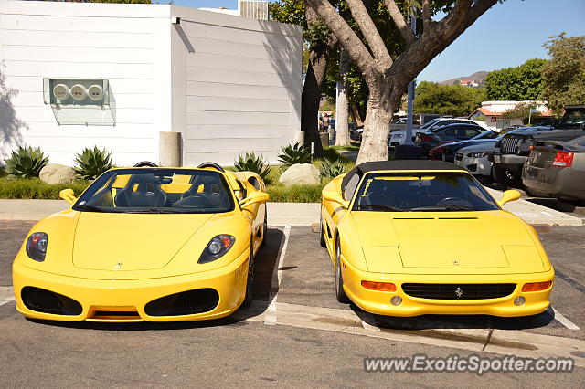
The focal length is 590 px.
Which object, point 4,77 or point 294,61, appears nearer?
point 4,77

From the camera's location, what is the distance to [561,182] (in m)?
11.2

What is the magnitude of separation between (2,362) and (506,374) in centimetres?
368

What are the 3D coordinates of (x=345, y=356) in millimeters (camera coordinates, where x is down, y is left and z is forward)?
(1252, -413, 4539)

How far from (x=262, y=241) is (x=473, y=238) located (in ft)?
12.4

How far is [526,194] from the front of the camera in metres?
14.9

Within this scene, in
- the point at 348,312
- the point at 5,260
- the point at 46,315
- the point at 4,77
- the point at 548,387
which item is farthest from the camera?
the point at 4,77

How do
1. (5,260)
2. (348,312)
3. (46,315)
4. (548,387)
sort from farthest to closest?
(5,260) → (348,312) → (46,315) → (548,387)

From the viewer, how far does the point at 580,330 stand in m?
5.26

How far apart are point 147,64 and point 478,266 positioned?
45.8ft

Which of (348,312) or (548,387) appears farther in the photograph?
(348,312)

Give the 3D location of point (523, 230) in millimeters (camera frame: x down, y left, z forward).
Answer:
(342, -2188, 5578)

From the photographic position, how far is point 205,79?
17.5m

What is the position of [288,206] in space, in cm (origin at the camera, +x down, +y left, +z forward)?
(26, 9, 1238)

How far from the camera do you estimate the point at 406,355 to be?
4.57 metres

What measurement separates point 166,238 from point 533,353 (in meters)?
3.20

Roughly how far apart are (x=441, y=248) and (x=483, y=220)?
0.87 m

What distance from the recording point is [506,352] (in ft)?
15.3

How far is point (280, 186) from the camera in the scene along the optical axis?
14.4 m

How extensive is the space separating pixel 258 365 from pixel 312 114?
17298 millimetres

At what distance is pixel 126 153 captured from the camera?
17.2 m

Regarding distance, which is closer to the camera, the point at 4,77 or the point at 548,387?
the point at 548,387

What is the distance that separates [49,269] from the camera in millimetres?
4805
